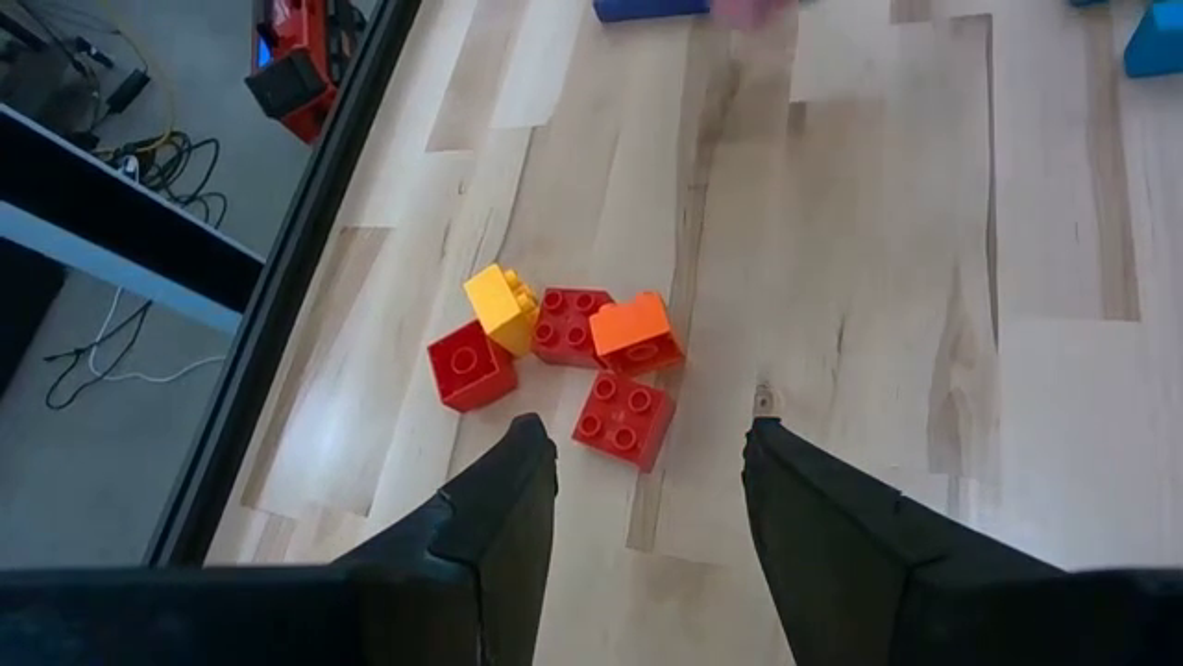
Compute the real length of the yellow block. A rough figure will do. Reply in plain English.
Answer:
I make the yellow block about 43 mm.
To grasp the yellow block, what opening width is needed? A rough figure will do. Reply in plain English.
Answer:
It's about 28 mm across.
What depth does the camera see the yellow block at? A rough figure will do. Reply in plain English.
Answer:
273 mm.
